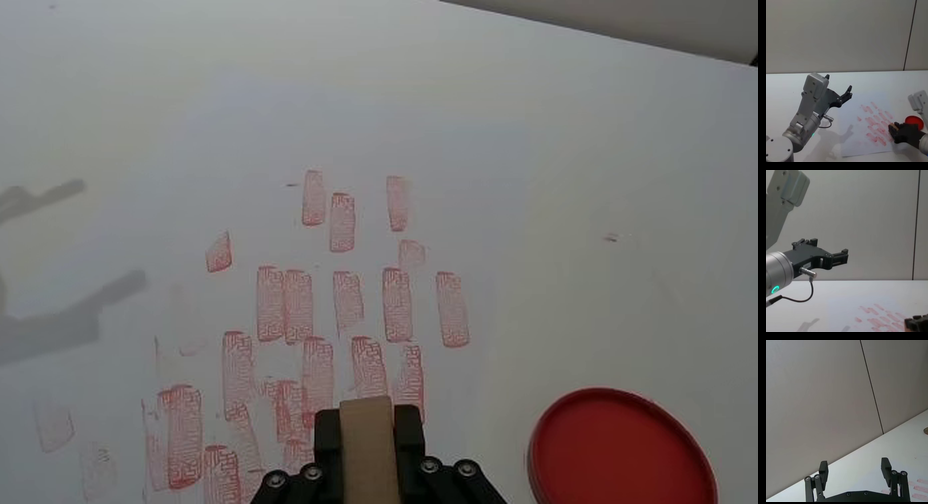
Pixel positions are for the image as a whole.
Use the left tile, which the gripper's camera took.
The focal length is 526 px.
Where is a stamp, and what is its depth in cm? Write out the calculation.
Position in the image: (368, 484)
Edge pixels: (342, 465), (396, 464)
Apparent span = √((396 - 342)² + (465 - 464)²) = 54 px
True span ≈ 1.6 cm
Depth = focal length · true span / apparent span = 526 · 1.6 / 54 = 15.6 cm
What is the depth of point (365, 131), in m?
0.30
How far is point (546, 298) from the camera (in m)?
0.24
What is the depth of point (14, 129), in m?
0.29
